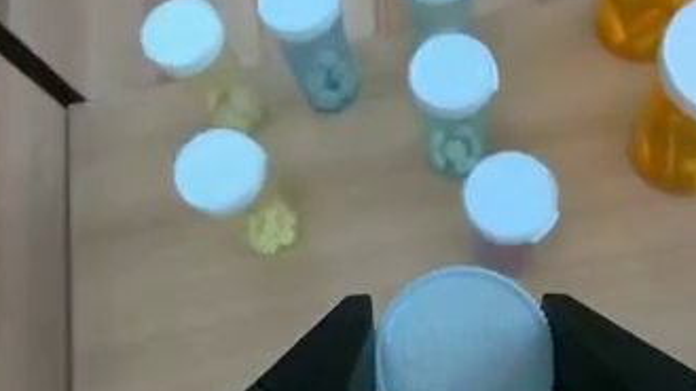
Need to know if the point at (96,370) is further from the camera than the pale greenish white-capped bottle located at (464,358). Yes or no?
yes
